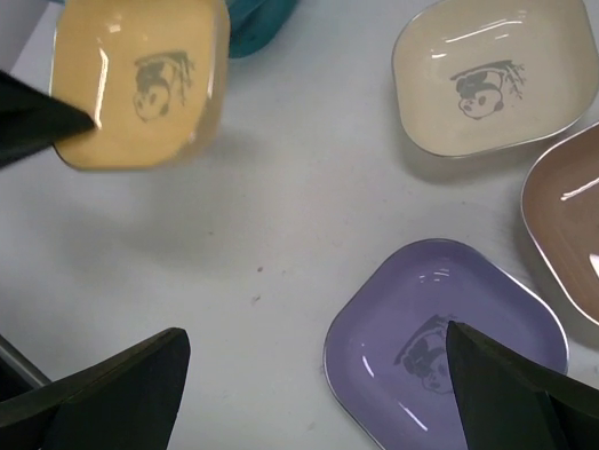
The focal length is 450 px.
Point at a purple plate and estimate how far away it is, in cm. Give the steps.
Pixel: (388, 372)
Edges: (369, 434), (510, 277)
Size in pixels = √((510 − 369)² + (434 − 277)²) = 211 px
True size ≈ 14.6 cm
Distance = focal length × true size / size in pixels = 450 × 14.6 / 211 = 31.1 cm
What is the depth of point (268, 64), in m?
0.461
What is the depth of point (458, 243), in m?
0.315
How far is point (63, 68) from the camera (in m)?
0.329
